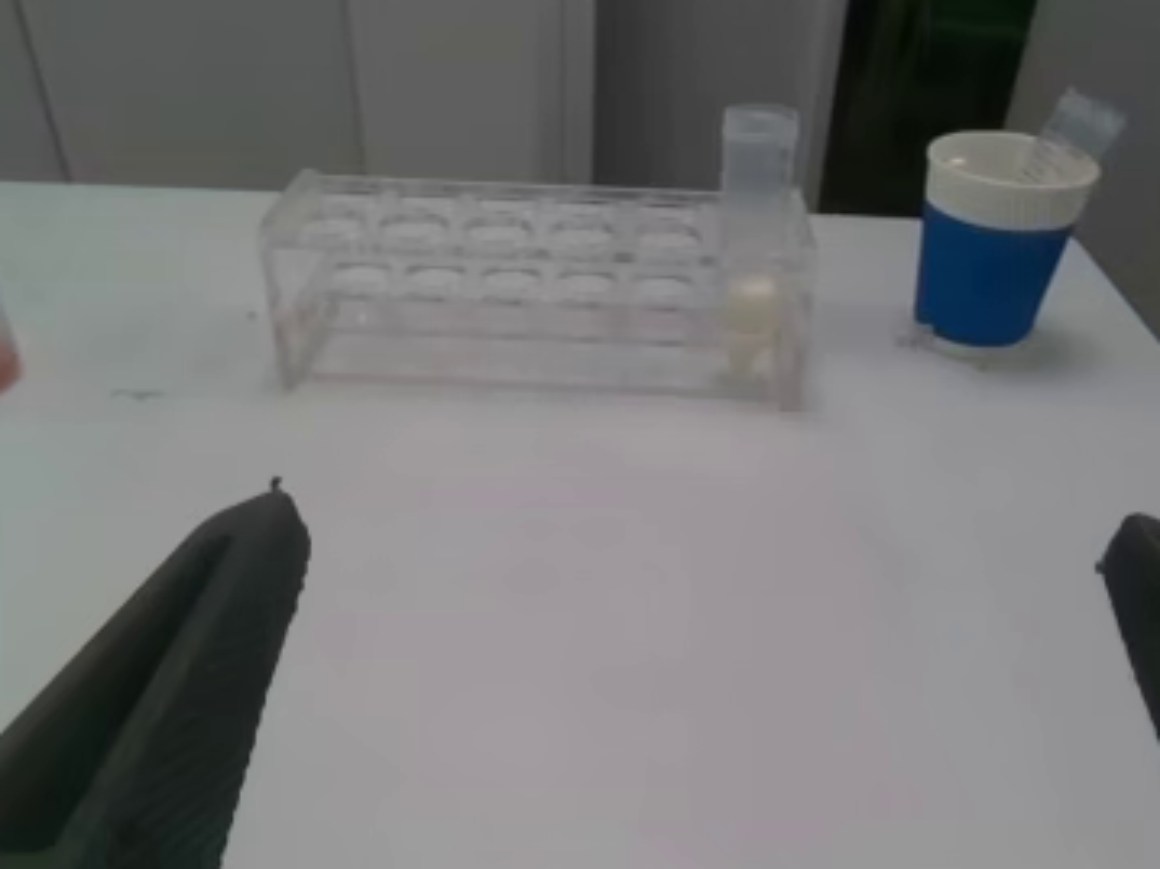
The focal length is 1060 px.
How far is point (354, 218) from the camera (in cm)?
47.7
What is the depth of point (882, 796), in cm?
31.2
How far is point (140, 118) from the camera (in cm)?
133.9
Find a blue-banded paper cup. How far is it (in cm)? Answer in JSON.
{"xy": [1009, 189], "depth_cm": 46.2}
